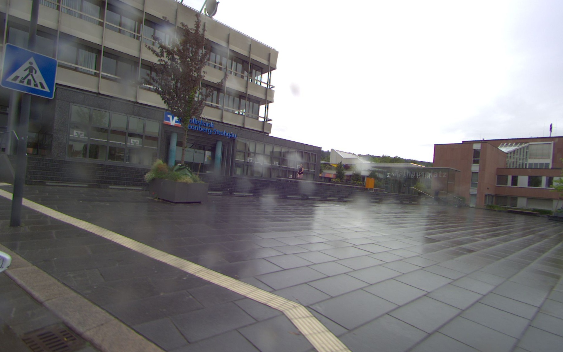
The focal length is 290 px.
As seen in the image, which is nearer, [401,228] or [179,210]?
[179,210]

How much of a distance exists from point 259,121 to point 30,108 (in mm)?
23203

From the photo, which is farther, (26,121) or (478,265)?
(26,121)

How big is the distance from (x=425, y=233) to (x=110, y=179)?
12.8 meters

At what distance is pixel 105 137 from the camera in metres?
17.7

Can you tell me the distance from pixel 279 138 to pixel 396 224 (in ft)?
56.2

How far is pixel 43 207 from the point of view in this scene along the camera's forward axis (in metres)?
7.05

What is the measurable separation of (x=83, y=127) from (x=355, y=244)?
20.6 meters

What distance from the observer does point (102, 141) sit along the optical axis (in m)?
17.6

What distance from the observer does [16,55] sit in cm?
480

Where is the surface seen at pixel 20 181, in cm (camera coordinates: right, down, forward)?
(-873, -8, 962)

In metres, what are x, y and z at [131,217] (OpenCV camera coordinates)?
(-3.62, 0.77, 6.91)

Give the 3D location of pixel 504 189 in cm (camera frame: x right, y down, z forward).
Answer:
(3541, 93, 4618)

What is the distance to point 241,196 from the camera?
15626 mm

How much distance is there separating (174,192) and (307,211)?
543 cm

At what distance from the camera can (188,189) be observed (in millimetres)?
10388

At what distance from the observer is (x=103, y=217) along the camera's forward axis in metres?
6.68

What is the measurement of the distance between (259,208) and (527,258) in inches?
333

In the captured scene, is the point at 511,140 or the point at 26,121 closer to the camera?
the point at 26,121

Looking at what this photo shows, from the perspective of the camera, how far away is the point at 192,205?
412 inches

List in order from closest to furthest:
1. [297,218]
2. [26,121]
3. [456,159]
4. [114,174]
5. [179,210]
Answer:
[179,210] < [297,218] < [114,174] < [26,121] < [456,159]

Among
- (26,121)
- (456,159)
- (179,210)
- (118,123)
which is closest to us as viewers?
(179,210)

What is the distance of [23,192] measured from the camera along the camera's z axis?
10146 mm
